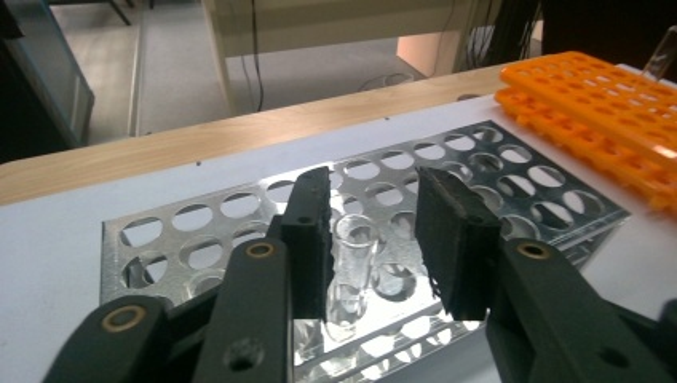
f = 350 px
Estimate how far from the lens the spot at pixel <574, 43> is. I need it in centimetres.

119.3 centimetres.

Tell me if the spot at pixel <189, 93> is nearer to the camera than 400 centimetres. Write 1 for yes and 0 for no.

1

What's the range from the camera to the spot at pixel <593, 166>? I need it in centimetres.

32.2 centimetres.

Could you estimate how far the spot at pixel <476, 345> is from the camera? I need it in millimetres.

199 millimetres.

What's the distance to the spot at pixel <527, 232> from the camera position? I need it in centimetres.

16.6 centimetres.

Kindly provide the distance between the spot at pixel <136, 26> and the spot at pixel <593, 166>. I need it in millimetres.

3351 millimetres.

